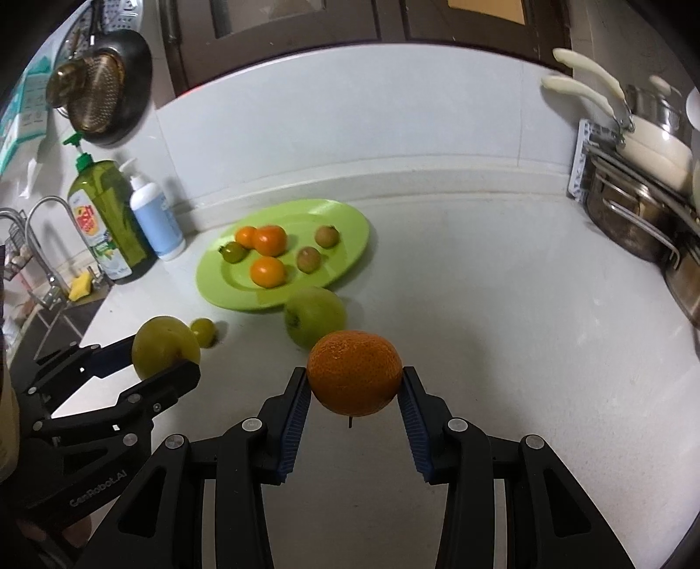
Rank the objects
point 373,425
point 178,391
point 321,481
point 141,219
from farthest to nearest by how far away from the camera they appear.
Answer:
1. point 141,219
2. point 373,425
3. point 321,481
4. point 178,391

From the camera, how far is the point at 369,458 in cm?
15.2

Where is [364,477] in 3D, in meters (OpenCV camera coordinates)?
(0.007, 0.111, 0.143)

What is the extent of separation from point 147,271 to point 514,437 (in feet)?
1.76

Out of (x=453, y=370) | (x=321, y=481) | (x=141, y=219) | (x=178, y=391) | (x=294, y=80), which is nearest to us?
(x=178, y=391)

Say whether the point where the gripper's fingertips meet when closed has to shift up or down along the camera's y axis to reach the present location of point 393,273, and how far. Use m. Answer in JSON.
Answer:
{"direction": "up", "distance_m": 0.064}

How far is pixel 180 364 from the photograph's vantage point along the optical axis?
12.1cm

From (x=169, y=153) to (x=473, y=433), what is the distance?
0.51 meters

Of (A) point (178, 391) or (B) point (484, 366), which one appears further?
(B) point (484, 366)

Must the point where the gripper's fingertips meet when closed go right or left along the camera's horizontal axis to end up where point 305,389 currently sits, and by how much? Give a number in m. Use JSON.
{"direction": "left", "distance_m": 0.021}

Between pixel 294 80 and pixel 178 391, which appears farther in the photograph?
pixel 294 80

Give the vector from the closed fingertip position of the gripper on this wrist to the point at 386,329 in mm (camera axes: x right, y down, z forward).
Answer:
(26, -13, 95)

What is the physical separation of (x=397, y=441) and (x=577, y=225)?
414 millimetres

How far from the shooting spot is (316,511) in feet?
0.42

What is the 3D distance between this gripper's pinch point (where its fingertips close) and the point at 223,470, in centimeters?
8.3

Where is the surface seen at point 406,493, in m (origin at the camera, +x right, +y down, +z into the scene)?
(0.032, 0.118, 0.132)

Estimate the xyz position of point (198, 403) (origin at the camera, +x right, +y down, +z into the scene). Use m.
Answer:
(-0.132, 0.087, 0.191)

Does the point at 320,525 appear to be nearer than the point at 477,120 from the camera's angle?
Yes

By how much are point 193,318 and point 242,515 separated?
27.4 cm

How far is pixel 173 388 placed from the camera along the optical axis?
0.366 ft

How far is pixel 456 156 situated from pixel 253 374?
0.41 m

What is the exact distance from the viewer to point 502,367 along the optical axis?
7.16 inches

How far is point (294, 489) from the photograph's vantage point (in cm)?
14.1

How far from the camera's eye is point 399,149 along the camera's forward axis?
1.172ft

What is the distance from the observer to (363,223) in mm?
310

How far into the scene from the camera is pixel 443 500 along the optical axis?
0.12m

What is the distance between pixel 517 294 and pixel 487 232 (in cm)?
11.3
